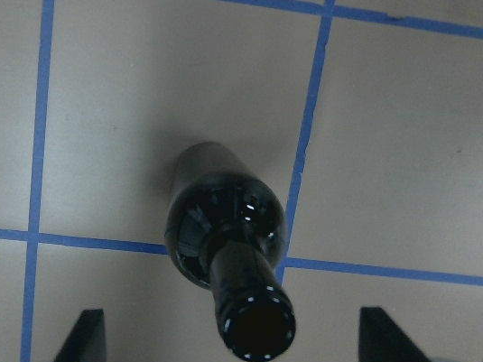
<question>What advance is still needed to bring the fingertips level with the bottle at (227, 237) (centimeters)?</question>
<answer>5.3 cm</answer>
